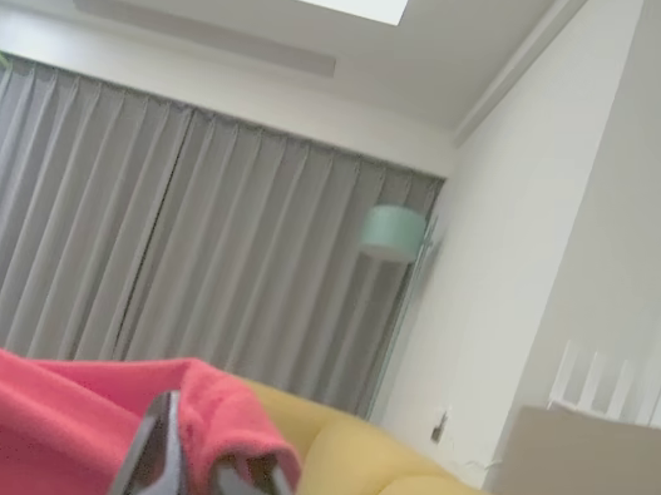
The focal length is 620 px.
| distance camera to the spot at pixel (x=590, y=133) (centimetres) | 188 |
| the spot at pixel (x=84, y=166)/the spot at pixel (x=659, y=62) farther from lens | spot at pixel (x=84, y=166) |
| the spot at pixel (x=384, y=79) camera distance (centimetres) | 351 |
| camera range to the spot at pixel (x=63, y=303) (centimetres) | 342 |
| distance from camera to the spot at pixel (x=59, y=253) (centimetres) | 348 |
